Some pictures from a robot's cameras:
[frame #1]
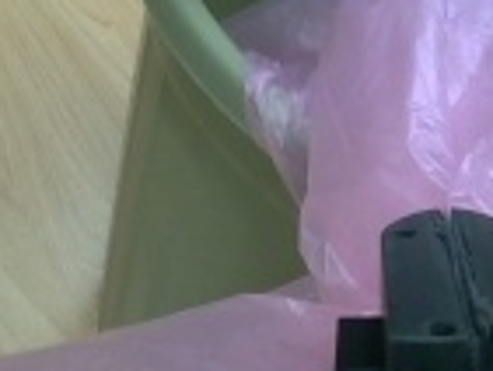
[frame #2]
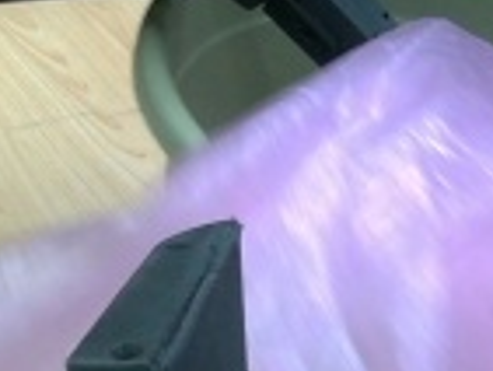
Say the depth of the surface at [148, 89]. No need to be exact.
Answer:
Roughly 22 centimetres.
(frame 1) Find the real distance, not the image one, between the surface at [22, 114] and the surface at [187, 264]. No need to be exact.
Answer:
Just about 21 centimetres.
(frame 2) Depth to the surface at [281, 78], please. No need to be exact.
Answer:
34 centimetres.
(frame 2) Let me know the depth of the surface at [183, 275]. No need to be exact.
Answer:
About 9 centimetres from the camera.
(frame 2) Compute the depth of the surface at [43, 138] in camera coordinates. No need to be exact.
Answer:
The depth is 51 centimetres.
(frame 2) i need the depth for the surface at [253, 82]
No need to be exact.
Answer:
Its depth is about 33 centimetres.
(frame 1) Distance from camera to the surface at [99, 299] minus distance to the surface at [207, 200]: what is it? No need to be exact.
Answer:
By about 14 centimetres.
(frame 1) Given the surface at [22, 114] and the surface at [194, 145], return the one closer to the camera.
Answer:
It's the surface at [194, 145].
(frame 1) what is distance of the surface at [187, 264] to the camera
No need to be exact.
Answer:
It's about 24 centimetres away.
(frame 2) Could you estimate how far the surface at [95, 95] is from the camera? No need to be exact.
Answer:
Roughly 56 centimetres from the viewpoint.
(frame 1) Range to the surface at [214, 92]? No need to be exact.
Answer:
It's 17 centimetres away.
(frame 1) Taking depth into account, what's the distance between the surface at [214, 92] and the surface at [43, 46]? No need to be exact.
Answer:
approx 30 centimetres
